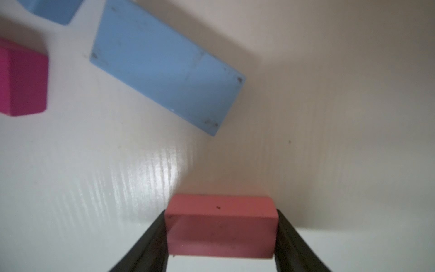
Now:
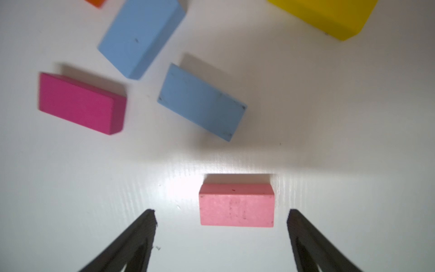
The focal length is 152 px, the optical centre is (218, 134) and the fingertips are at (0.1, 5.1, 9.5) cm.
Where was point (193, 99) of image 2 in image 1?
[153, 60]
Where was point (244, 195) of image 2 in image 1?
[232, 216]
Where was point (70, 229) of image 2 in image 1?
out of view
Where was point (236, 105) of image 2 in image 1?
[227, 75]
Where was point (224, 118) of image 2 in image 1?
[206, 97]
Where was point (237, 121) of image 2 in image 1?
[227, 103]
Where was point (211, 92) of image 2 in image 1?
[185, 49]
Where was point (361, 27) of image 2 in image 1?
out of view
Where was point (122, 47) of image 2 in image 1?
out of view
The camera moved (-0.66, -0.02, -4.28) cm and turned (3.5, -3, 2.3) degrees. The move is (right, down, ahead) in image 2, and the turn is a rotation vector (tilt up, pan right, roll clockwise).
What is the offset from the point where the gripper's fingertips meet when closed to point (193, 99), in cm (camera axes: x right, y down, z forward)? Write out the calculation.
In image 1: (153, 60)
Lens distortion: small
Corrected for the turn = (153, 60) rotated by (-3.5, 3, -2.3) degrees = (161, 75)
Disparity in x = 161 - 193 = -32 px
Pixels from centre = 161 - 218 = -57 px
Depth = (focal length * move right - pixels from centre * move ahead) / disparity = (152 * (-0.66) - (-57) * (-4.28)) / (-32) = (-100.32 - 243.96) / (-32) = -344.28 / (-32) = 10.8 cm
Right of the camera ≈ -1.8 cm
Down from the camera ≈ -2.3 cm
Offset = (right, down, depth) - fingertips = (-1.8, -2.3, 10.8) - (0.1, 5.1, 9.5) = (-1.9, -7.4, 1.3) cm
Between the fingers? no
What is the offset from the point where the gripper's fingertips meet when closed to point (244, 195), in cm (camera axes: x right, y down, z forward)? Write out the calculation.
In image 1: (232, 216)
Lens distortion: small
Corrected for the turn = (232, 216) rotated by (-3.5, 3, -2.3) degrees = (244, 228)
Disparity in y = 228 - 195 = 33 px
Pixels from centre = 228 - 134 = 94 px
Depth = (focal length * move down - pixels from centre * move ahead) / disparity = (152 * (-0.02) - 94 * (-4.28)) / 33 = (-3.04 - (-402.32)) / 33 = 399.28 / 33 = 12.1 cm
Right of the camera ≈ 2.0 cm
Down from the camera ≈ 4.5 cm
Offset = (right, down, depth) - fingertips = (2.0, 4.5, 12.1) - (0.1, 5.1, 9.5) = (1.9, -0.6, 2.6) cm
Between the fingers? no
